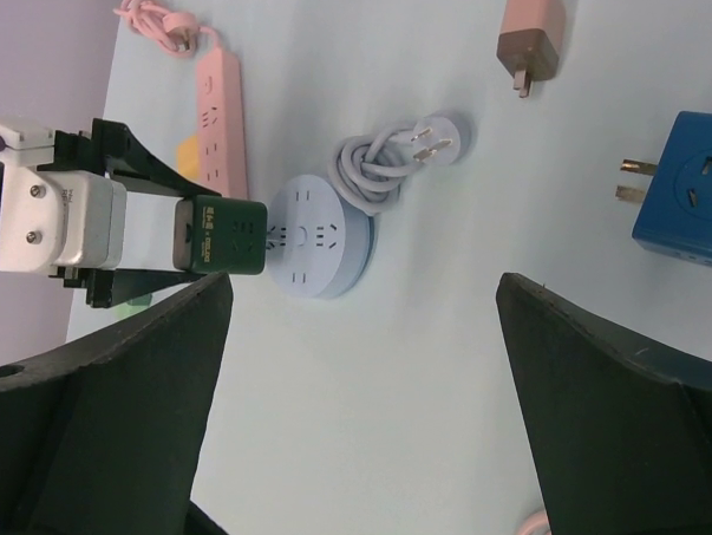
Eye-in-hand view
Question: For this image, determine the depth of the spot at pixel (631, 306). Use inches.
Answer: It's 10.3 in away.

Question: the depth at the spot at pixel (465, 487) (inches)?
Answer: The depth is 12.3 in.

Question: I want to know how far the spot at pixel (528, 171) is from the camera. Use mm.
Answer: Looks like 306 mm.

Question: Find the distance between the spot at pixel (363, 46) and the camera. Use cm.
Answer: It's about 41.6 cm away.

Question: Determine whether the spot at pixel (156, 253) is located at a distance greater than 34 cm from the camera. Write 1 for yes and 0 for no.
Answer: 1

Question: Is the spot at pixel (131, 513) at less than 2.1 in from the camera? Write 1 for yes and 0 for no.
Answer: 0

